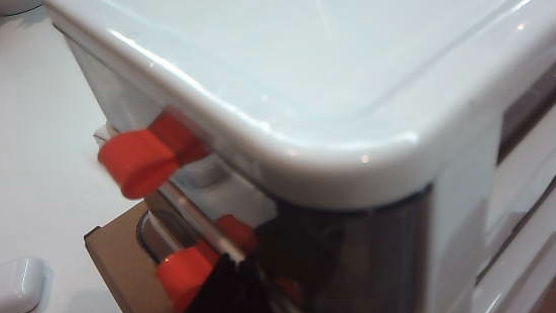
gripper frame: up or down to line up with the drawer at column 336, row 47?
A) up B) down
A
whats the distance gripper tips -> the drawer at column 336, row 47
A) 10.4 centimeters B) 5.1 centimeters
B
